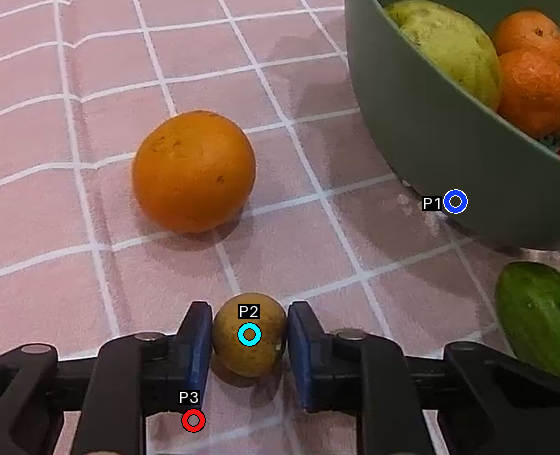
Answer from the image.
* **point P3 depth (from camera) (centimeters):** 16.0
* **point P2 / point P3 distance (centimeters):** 3.9
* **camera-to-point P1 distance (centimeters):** 18.5
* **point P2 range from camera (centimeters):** 14.7
